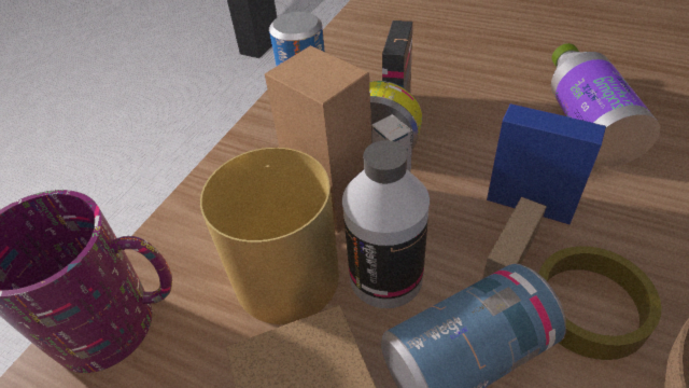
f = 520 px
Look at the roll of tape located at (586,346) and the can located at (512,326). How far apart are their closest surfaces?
6 millimeters
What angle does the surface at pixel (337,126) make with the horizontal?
90 deg
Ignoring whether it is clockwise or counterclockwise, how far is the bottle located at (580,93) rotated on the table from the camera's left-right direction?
86 deg
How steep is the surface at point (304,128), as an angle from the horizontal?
90 deg
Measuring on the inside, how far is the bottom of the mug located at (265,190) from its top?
110 millimeters
